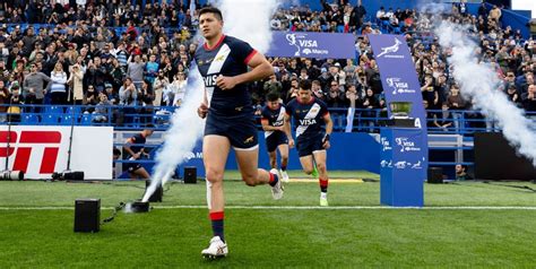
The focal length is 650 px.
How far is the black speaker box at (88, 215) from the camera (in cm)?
715.2
